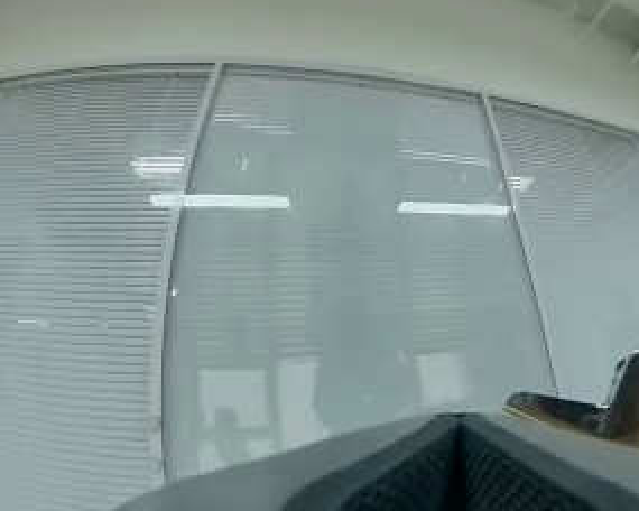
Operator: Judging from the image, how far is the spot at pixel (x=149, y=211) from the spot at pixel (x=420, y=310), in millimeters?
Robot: ~857 millimeters
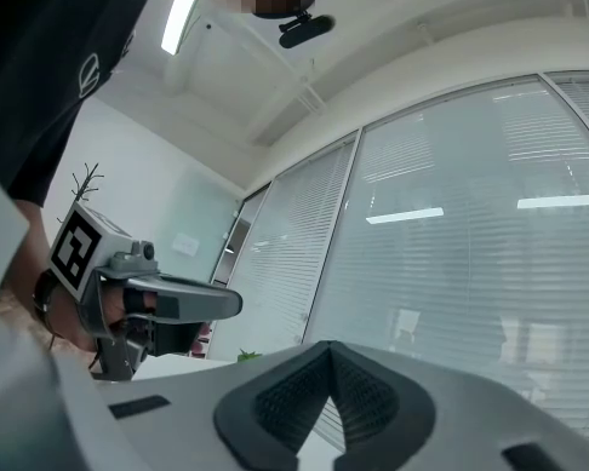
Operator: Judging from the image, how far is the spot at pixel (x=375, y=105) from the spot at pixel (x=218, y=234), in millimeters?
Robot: ~2367 millimeters
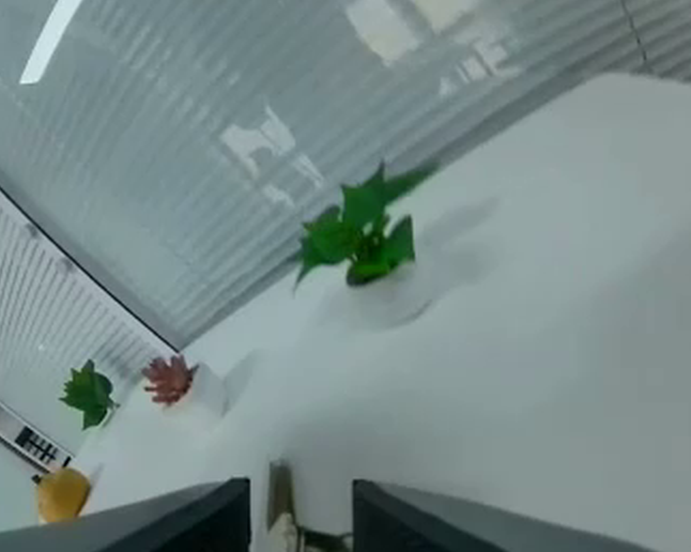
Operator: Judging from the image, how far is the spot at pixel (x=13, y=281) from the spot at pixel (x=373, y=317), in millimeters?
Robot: ~827 millimeters
